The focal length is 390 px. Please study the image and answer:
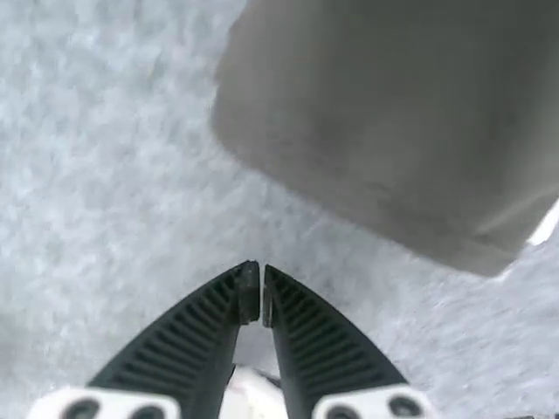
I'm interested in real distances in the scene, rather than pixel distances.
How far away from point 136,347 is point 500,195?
0.457 feet

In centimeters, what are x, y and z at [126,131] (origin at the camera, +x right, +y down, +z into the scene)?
(-7.9, -3.8, 19.3)

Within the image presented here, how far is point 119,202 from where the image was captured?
0.697 feet

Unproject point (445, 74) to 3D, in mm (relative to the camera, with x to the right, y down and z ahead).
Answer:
(55, -47, 138)

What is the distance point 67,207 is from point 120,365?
160mm

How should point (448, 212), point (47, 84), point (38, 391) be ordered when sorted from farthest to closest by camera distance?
1. point (38, 391)
2. point (47, 84)
3. point (448, 212)

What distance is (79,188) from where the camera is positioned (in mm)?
209

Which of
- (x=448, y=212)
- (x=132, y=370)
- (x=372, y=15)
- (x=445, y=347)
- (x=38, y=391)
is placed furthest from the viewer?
(x=38, y=391)

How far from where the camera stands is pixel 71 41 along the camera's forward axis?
17.5 centimetres

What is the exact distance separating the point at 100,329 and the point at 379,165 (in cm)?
21.3

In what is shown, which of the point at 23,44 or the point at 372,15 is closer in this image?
the point at 372,15

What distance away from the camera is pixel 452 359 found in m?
0.257

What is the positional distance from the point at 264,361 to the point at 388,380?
19.1cm

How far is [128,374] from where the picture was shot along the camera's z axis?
8.2cm

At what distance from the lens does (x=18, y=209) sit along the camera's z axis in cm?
21.7

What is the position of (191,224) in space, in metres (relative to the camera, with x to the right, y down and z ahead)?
(-0.053, 0.008, 0.215)

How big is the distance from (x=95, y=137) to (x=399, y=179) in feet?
0.481

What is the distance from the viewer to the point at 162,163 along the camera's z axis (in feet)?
0.657

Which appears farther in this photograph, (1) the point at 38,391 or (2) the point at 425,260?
(1) the point at 38,391

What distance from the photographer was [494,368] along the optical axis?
261 mm

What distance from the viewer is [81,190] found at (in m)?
0.210
